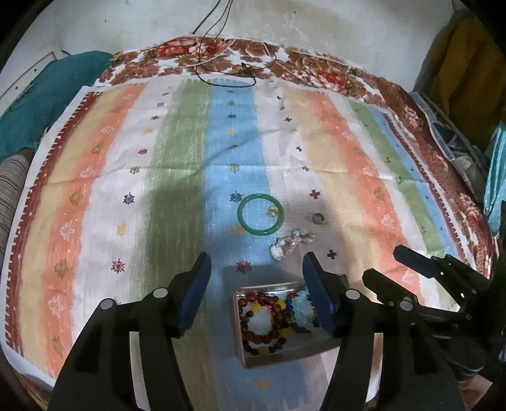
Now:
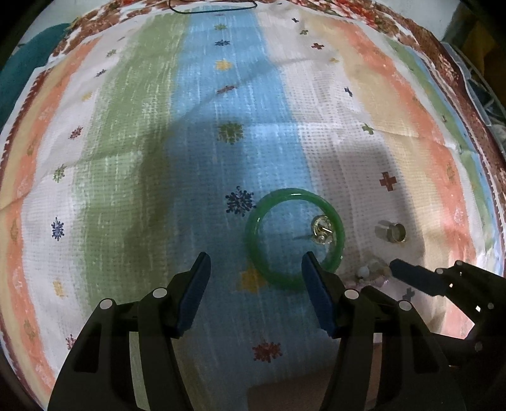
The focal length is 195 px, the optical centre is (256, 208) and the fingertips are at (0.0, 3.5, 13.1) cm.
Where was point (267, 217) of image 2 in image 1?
[247, 204]
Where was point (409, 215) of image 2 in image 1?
[327, 211]
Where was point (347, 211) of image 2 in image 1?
[287, 205]
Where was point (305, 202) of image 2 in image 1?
[266, 200]
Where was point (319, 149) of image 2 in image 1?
[275, 178]
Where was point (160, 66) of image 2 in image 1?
[196, 125]
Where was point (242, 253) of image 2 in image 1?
[235, 217]
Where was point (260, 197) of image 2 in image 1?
[245, 196]
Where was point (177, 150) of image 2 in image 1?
[209, 172]
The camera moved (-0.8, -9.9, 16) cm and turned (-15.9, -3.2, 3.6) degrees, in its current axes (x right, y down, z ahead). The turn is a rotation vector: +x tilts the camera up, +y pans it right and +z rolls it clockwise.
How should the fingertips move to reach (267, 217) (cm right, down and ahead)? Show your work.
Same point in image 1: (247, 204)
Lens distortion: small
With the camera's turn undone = (247, 204) rotated by (15.9, 3.2, -3.6) degrees = (256, 148)
Shift in y = 148 - 217 = -69 px
Pixels from centre = 148 - 208 = -60 px
Depth = (focal length * move down - pixels from centre * move ahead) / shift = (195 * (-9.9) - (-60) * 16) / (-69) = (-1930.5 - (-960)) / (-69) = -970.5 / (-69) = 14.1 cm
Right of the camera = (x - centre x) * depth / focal length = (267 - 256) * 14.1 / 195 = 0.8 cm
Down from the camera = (y - centre y) * depth / focal length = (217 - 208) * 14.1 / 195 = 0.7 cm
From the fingertips = (right, down, depth) - fingertips = (0.8, 0.7, 14.1) - (0.0, 3.5, 13.1) = (0.8, -2.8, 1.0) cm
Would closing now pinch that exact spot? no
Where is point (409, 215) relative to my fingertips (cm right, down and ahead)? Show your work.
Same point in image 1: (327, 211)
Lens distortion: too large to triangulate
Depth ≈ 15.2 cm
Right of the camera ≈ 15.5 cm
Down from the camera ≈ 0.7 cm
From the fingertips = (right, down, depth) - fingertips = (15.5, 0.7, 15.2) - (0.0, 3.5, 13.1) = (15.5, -2.8, 2.1) cm
Would closing now pinch that exact spot? no
